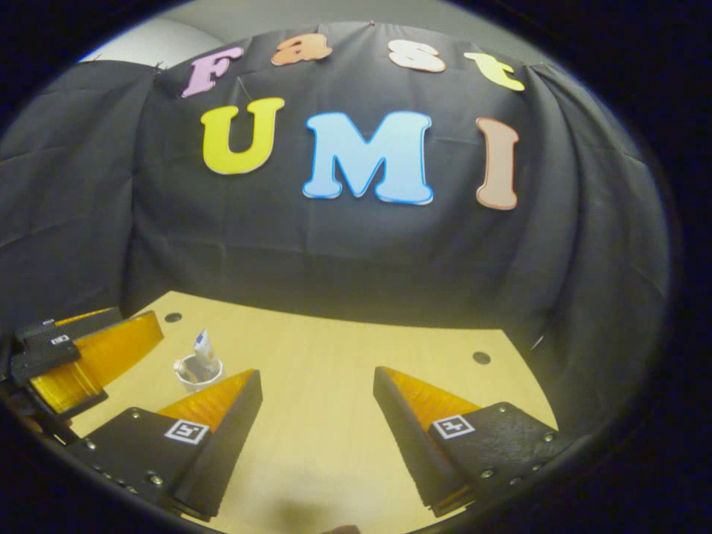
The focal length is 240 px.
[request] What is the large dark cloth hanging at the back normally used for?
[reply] Covering or screening off a background
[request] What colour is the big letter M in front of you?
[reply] The letter M is light blue with a darker blue edge.
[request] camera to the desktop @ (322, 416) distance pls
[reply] About 0.33m.
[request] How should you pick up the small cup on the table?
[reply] Grip its sides gently and keep it upright
